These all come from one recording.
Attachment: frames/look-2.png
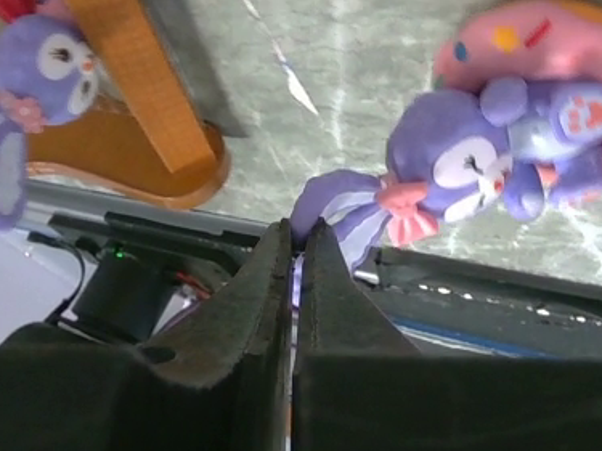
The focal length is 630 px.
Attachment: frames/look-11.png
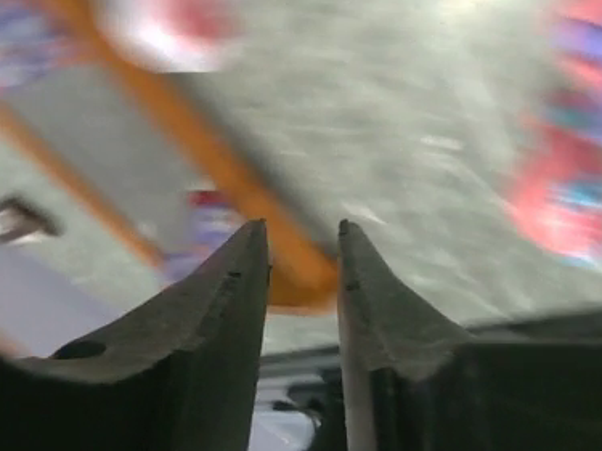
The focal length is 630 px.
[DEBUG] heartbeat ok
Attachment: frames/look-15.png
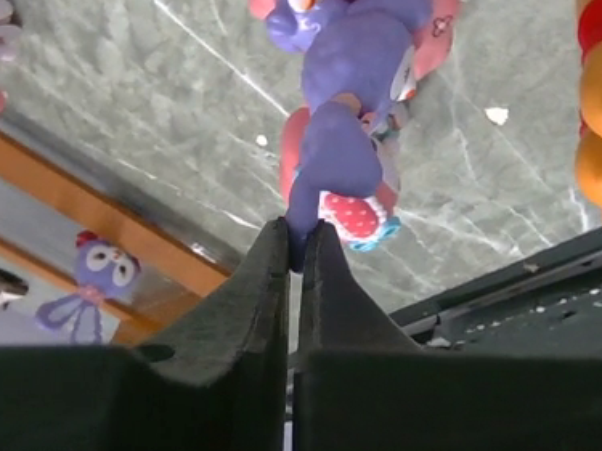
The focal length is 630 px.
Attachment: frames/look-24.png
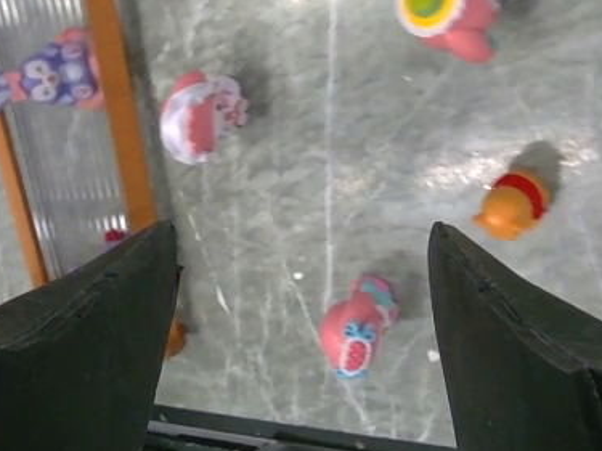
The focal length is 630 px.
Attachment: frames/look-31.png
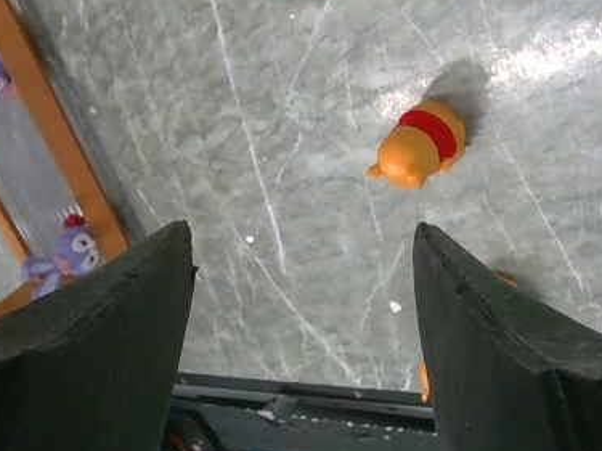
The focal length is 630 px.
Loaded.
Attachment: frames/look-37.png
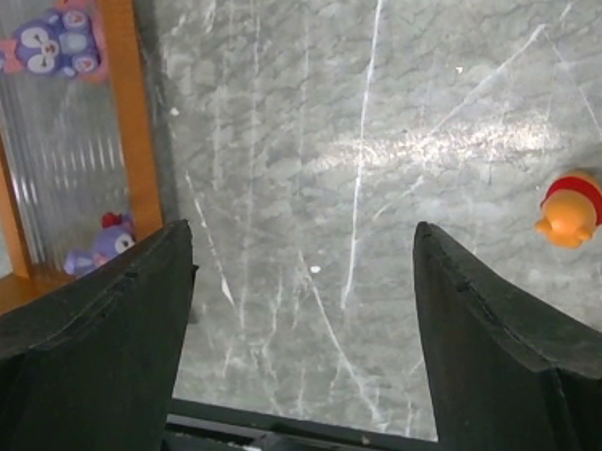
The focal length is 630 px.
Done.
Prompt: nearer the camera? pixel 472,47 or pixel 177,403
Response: Closer: pixel 472,47

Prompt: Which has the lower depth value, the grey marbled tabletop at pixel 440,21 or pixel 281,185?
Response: The grey marbled tabletop at pixel 440,21 sits closer.

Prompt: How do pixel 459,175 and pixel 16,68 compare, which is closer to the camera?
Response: Pixel 459,175, I think.

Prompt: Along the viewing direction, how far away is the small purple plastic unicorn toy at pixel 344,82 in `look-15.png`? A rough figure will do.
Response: Around 147 mm.

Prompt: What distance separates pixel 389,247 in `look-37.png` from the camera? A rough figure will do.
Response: Close to 389 mm.

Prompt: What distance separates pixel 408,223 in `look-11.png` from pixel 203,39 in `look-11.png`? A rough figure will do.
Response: approx 174 mm

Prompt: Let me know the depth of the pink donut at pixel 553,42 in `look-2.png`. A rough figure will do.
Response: Roughly 138 mm.

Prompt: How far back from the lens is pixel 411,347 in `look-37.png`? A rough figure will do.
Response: I'd estimate 416 mm.

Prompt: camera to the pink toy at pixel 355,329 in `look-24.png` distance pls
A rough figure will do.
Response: 371 mm.

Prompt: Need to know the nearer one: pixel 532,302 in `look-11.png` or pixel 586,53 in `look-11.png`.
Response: It's pixel 586,53 in `look-11.png`.

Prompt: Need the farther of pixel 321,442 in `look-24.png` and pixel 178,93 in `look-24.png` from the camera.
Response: Pixel 321,442 in `look-24.png` is farther.

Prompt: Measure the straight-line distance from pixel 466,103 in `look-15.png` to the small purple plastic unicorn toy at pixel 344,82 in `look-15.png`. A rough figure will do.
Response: Close to 85 mm.

